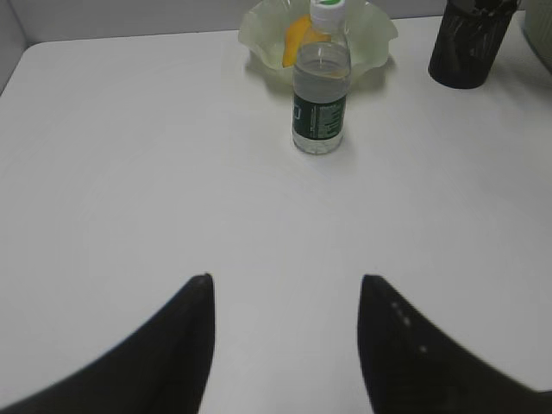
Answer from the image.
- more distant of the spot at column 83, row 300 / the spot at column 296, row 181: The spot at column 296, row 181
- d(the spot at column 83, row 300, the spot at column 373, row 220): 28cm
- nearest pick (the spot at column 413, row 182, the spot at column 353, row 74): The spot at column 413, row 182
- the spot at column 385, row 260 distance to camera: 40cm
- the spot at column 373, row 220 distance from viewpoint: 43cm
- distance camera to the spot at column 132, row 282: 39cm
